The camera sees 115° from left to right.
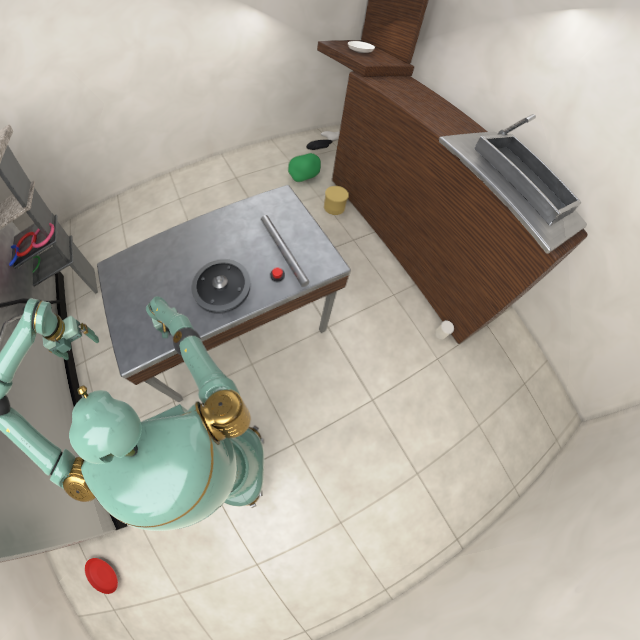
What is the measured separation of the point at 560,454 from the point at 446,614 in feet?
5.329

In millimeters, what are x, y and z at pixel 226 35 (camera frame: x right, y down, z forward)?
(-800, -2434, 1878)

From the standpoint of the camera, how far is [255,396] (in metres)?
2.020

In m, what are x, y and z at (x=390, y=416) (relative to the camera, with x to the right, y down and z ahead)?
(0.474, 0.648, 2.043)

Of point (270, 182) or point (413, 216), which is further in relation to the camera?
point (270, 182)

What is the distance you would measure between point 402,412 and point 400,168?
1.688 meters

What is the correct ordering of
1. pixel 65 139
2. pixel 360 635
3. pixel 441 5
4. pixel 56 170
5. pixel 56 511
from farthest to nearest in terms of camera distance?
pixel 56 170, pixel 65 139, pixel 441 5, pixel 360 635, pixel 56 511

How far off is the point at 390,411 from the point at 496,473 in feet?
3.199

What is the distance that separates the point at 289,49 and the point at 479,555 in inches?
171.62

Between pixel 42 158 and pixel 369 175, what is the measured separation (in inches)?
115.66

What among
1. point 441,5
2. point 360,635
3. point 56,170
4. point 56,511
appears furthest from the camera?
point 56,170

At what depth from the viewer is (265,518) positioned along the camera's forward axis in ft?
5.545

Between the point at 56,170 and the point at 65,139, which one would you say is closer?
the point at 65,139

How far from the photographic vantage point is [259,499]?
5.707ft

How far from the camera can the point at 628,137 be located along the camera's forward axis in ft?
3.279

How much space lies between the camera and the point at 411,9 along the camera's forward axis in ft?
4.926

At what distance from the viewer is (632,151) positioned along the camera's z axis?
1.021m

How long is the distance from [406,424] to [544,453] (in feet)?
4.227

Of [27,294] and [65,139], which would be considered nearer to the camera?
[27,294]

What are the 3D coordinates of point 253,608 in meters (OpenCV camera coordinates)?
(-0.420, 1.824, 1.403)

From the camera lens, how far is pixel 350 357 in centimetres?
219.7

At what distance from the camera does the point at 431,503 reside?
1.801m

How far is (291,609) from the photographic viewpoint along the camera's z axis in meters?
1.425
